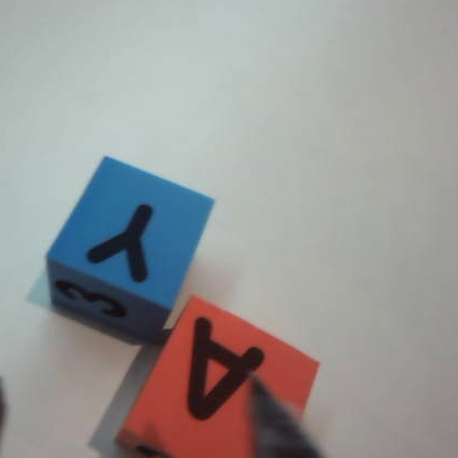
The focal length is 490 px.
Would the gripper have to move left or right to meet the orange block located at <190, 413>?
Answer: right
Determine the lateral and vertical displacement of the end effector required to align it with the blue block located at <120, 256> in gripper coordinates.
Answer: left 0.011m, down 0.028m
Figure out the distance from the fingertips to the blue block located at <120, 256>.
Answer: 0.090m
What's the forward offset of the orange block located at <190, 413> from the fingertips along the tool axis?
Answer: 0.040m
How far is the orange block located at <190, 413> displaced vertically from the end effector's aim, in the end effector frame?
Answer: down 0.057m
